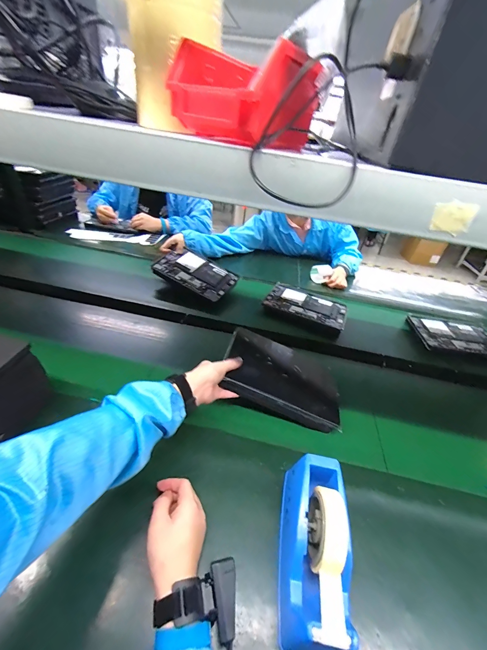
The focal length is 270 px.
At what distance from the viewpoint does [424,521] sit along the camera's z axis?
438 millimetres

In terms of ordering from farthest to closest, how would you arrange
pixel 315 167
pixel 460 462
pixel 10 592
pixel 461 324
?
pixel 461 324 > pixel 460 462 > pixel 10 592 > pixel 315 167

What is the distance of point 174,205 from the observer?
1.360 meters

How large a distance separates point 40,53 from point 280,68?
0.313 metres

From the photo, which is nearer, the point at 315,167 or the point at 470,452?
the point at 315,167

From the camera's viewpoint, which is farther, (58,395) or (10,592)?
(58,395)

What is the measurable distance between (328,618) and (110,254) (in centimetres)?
121.6

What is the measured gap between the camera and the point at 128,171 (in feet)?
0.894

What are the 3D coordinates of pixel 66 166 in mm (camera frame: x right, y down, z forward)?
(-180, -161, 280)

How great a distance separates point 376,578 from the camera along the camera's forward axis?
0.382 metres

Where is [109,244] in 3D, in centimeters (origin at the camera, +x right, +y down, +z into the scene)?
(-57.3, -34.2, 117.2)

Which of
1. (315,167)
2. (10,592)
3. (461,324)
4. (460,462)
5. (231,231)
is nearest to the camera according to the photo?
(315,167)

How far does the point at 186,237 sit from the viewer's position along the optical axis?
3.353 ft

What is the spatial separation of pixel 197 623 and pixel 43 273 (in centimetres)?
123.1

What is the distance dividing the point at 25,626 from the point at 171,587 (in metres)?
0.199

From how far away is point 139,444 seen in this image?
0.347 metres

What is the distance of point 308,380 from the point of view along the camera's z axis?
59.2 cm

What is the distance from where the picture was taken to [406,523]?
1.419ft

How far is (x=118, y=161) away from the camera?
10.53 inches

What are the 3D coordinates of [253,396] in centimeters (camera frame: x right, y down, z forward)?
(1.9, 13.9, 53.4)

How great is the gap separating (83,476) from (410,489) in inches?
20.00

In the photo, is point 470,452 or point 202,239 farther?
point 202,239

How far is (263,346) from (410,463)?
35.5 centimetres
